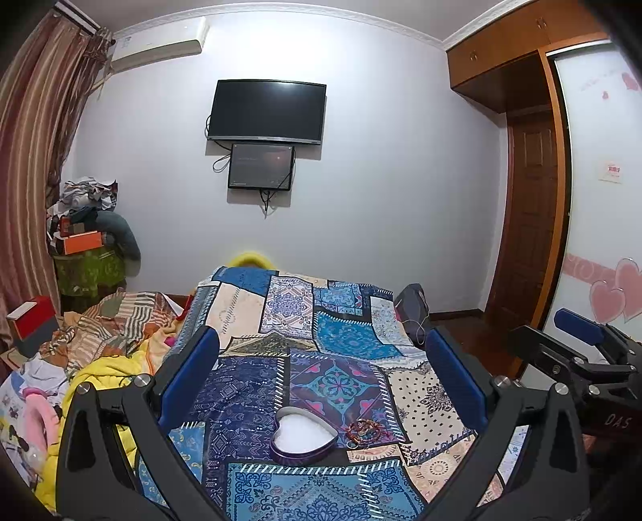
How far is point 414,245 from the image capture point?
70.78 inches

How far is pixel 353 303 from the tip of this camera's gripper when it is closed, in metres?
0.822

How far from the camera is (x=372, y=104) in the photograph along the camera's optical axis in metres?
1.488

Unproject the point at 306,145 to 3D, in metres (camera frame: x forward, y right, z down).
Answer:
(1.498, -0.102, -0.739)

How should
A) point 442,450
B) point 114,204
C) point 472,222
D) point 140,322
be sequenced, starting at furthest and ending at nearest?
point 472,222 → point 114,204 → point 140,322 → point 442,450

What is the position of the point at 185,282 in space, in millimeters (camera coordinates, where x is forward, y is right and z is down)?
(1570, -984, 172)

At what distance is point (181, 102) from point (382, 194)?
1.600 metres

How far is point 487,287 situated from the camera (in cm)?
200.5

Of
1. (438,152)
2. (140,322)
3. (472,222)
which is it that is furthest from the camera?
(472,222)

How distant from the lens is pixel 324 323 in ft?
2.669

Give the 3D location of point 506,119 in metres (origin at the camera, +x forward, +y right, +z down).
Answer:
(1.576, 1.771, -1.336)

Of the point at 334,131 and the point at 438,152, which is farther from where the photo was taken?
the point at 438,152

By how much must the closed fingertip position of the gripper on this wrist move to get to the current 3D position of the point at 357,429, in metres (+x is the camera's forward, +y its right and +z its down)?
(0.211, 0.060, 0.254)

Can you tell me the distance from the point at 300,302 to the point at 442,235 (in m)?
1.457

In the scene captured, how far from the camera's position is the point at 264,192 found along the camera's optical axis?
1.530 m

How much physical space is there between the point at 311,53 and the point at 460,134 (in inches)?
53.03

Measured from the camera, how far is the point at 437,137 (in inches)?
63.68

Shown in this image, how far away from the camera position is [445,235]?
182.7 centimetres

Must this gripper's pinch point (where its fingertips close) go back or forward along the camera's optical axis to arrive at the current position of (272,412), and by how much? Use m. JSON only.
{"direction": "forward", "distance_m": 0.217}

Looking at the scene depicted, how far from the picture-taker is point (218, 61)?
1227 mm

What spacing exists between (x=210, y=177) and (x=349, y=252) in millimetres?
1087

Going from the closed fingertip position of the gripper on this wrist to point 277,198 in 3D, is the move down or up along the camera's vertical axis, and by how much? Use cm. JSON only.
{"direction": "up", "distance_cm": 42.6}

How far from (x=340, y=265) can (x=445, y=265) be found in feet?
3.047

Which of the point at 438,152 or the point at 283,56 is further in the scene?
the point at 438,152

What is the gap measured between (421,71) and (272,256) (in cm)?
190.7

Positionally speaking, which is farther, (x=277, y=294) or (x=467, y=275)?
(x=467, y=275)

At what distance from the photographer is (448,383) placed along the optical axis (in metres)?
0.087
